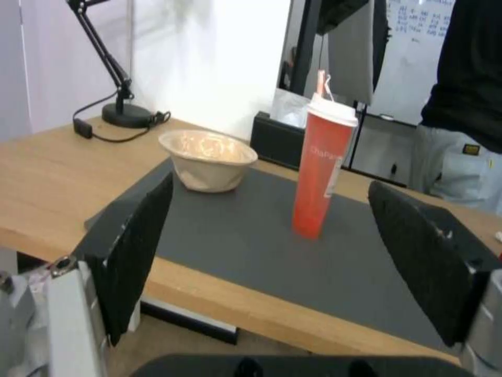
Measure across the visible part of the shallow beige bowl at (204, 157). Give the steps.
Actual size ≈ 13.8 cm
Edge pixels: (197, 190), (211, 132)
Apparent size = √((211 - 197)² + (190 - 132)²) = 60 px
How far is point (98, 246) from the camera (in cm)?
8.0
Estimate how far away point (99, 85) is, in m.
0.941
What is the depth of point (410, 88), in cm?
272.4
